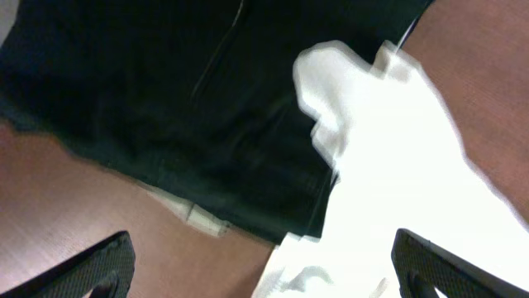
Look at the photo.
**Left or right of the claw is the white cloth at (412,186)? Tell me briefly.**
With the gripper as reference, the white cloth at (412,186) sits to the right.

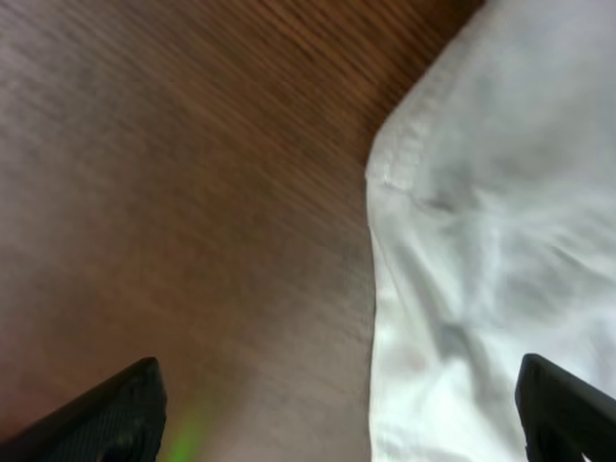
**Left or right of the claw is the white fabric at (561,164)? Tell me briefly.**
With the gripper as reference, the white fabric at (561,164) sits to the right.

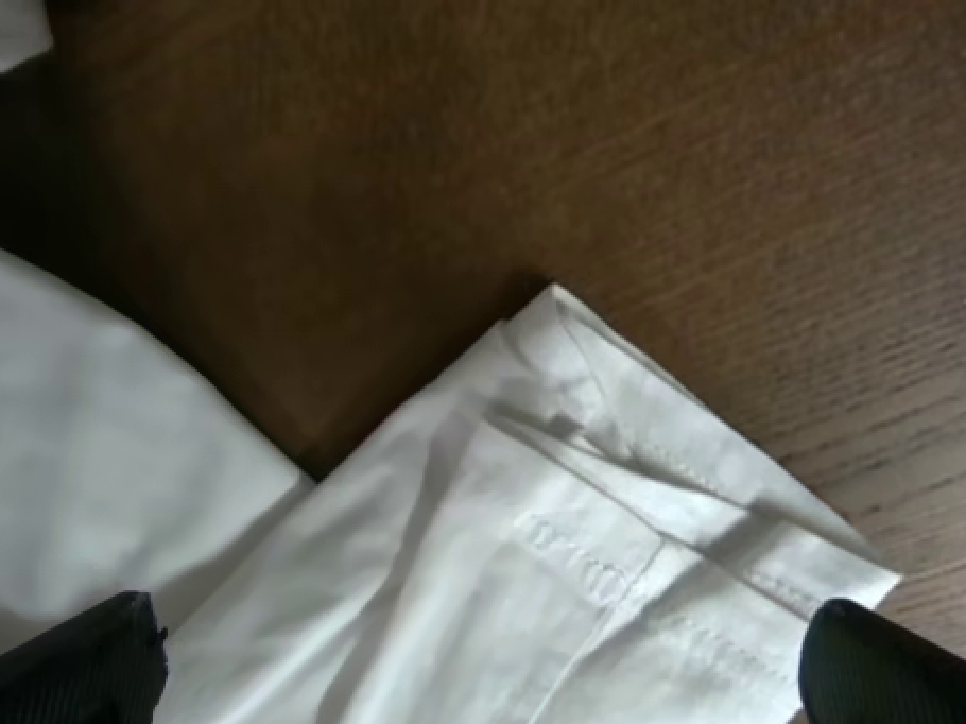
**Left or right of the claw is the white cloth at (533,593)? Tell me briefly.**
With the gripper as reference, the white cloth at (533,593) sits to the right.

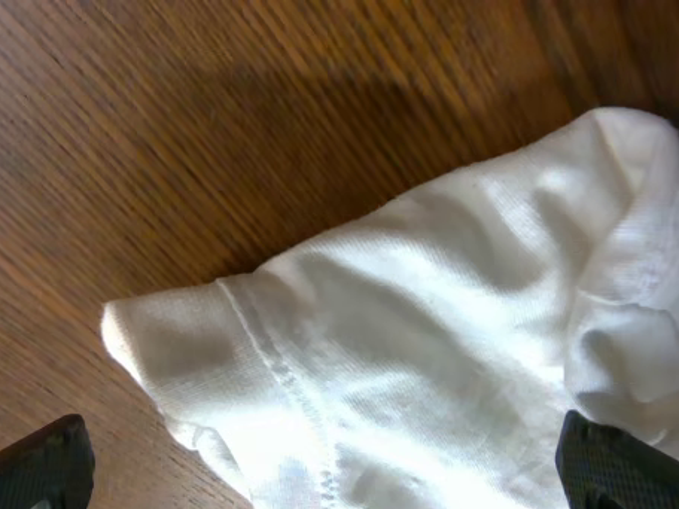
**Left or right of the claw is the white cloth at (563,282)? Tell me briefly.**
With the gripper as reference, the white cloth at (563,282) sits to the right.

